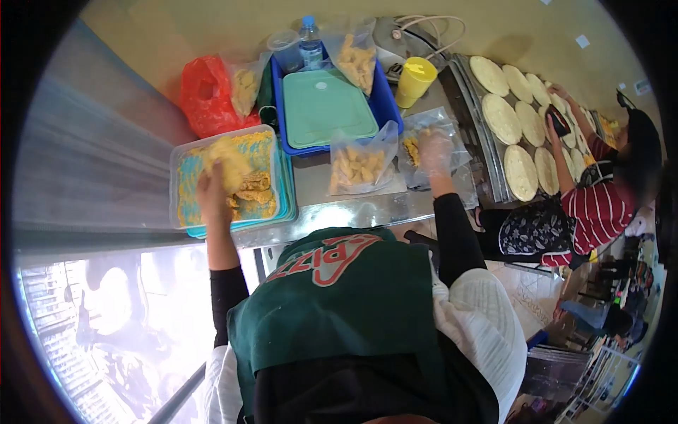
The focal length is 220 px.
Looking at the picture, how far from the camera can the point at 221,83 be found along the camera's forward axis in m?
0.44

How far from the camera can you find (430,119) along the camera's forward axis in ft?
1.91

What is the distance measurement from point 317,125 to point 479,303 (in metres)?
0.50

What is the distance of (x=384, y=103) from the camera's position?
52.7 cm

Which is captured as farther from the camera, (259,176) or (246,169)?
(259,176)

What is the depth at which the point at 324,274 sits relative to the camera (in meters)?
0.23

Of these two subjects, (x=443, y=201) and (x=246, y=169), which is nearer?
(x=246, y=169)

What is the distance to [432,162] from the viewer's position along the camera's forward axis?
1.405 ft

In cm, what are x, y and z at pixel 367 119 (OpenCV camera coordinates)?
(6.1, -23.7, 50.8)

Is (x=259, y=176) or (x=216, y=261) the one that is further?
(x=259, y=176)

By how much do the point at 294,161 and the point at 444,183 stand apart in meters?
0.41

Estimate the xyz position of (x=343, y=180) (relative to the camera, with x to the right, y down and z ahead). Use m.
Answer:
(0.002, -0.084, 0.536)

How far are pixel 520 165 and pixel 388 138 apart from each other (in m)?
0.55

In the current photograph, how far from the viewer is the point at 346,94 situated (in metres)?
0.54

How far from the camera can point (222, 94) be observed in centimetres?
48.4

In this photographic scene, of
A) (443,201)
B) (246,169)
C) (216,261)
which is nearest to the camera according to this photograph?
(216,261)

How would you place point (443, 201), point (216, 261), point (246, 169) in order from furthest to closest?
point (443, 201)
point (246, 169)
point (216, 261)

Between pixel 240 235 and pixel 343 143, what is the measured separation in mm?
383

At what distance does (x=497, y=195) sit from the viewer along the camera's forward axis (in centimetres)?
59.2

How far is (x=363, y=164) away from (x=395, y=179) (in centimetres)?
12.7

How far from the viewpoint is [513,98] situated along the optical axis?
1.925 feet

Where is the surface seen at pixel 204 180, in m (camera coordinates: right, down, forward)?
(-0.234, -0.057, 0.309)

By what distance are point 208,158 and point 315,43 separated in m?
0.45
